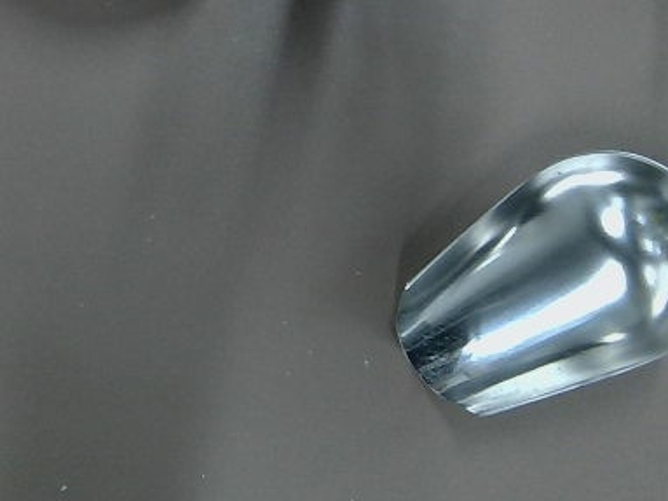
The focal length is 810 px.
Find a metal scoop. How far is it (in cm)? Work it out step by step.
Position in the image: (590, 271)
Opposite edges: (580, 155), (648, 360)
Size in pixels = sqrt((648 - 580)^2 + (360 - 155)^2) = 216 px
Real size: about 9.7 cm
Distance = focal length * real size / size in pixels = 810 * 9.7 / 216 = 36.4 cm
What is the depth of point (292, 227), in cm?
40.3
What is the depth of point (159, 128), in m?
0.41
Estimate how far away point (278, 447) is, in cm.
37.9
